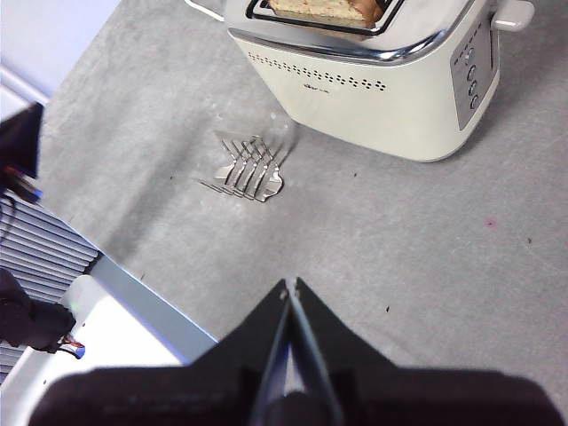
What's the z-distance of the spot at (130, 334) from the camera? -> 53.2 cm
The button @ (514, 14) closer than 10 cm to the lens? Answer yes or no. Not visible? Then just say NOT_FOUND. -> no
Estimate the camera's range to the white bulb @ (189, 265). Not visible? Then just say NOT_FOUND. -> NOT_FOUND
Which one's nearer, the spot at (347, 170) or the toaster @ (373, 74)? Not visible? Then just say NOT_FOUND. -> the toaster @ (373, 74)
